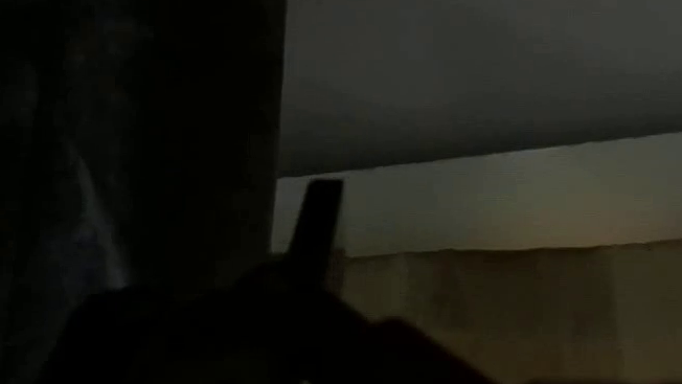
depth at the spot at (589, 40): 78.9 cm
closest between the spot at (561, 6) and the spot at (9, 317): the spot at (9, 317)
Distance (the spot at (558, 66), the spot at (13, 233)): 61.4 cm
